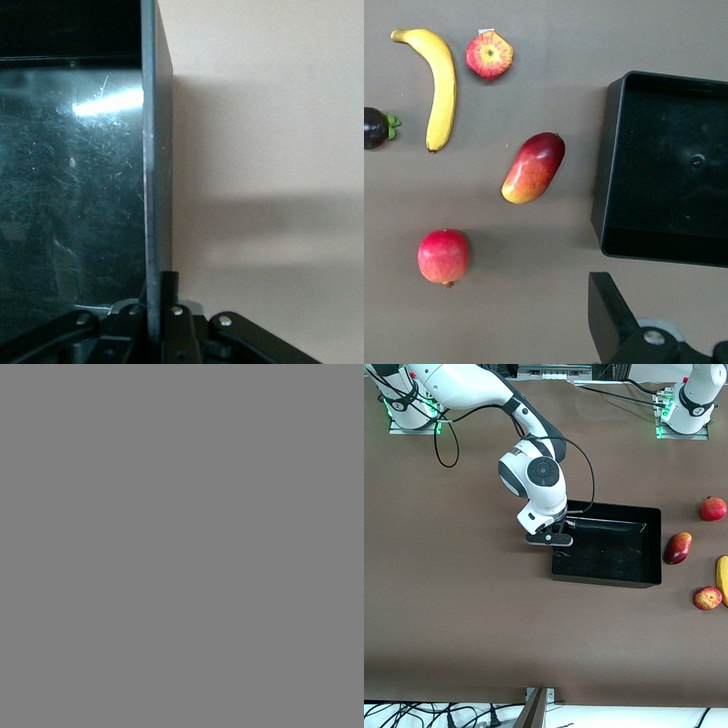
You point straight at the banana @ (x=439, y=85) after moving 7.6 cm left and 9.3 cm up.
To be level with the banana @ (x=439, y=85), the gripper must still advance 43.3 cm.
The remaining forward travel before the fingers are even with the box @ (x=611, y=169) is 35.7 cm.
Right now, the apple @ (x=489, y=56) is 43.4 cm from the gripper tips.
The side-to-side move that centers the gripper on the box @ (x=611, y=169) is 15.7 cm right.
